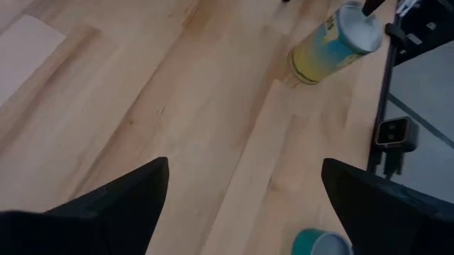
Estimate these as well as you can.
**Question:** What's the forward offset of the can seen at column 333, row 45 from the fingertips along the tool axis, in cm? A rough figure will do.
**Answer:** The can seen at column 333, row 45 is 20 cm ahead.

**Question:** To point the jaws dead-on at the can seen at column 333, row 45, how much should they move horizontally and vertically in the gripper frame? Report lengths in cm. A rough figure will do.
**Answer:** The gripper should go 12 cm to the right and 6 cm up.

